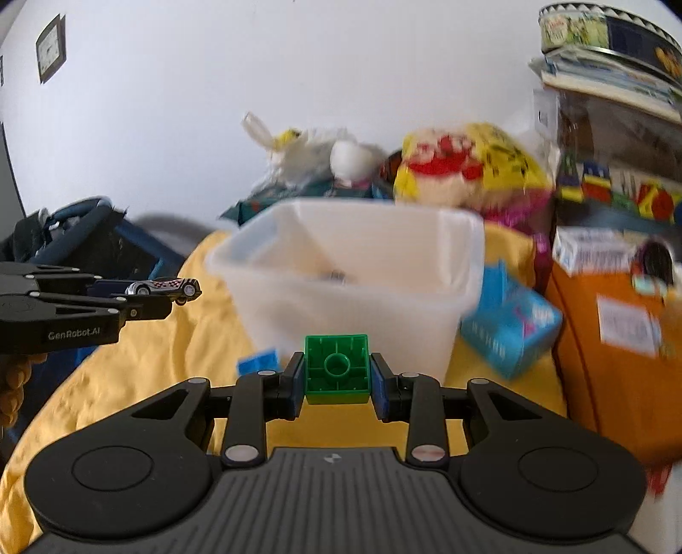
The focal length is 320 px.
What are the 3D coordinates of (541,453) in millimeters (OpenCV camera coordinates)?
(43, 35, 50)

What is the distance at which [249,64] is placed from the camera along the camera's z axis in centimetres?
61.2

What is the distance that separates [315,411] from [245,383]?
237 millimetres

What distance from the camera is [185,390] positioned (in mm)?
80

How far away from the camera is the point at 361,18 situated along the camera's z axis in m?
0.490

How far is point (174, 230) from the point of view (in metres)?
1.010

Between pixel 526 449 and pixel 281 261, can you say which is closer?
pixel 526 449

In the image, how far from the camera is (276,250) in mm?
421

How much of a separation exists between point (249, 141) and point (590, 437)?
2.796 ft

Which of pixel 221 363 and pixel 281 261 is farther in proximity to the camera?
pixel 281 261

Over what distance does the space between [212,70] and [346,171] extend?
1.559 feet

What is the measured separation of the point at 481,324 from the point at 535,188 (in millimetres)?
225

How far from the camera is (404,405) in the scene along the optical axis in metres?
0.093

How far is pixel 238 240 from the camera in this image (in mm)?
352

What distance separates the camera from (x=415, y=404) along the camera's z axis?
0.078 metres

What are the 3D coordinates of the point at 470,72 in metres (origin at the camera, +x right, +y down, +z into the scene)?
(0.269, -0.433, 0.498)

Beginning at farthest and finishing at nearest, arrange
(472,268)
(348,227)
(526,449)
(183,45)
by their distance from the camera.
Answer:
(183,45), (348,227), (472,268), (526,449)

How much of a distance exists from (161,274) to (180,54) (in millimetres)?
646

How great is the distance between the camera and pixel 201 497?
0.042m

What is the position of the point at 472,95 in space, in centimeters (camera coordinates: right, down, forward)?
(27.6, -39.0, 52.6)

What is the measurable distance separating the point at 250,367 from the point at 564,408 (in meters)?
0.342

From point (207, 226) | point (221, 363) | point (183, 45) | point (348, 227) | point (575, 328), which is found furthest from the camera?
point (207, 226)

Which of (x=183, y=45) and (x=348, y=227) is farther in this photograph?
(x=183, y=45)
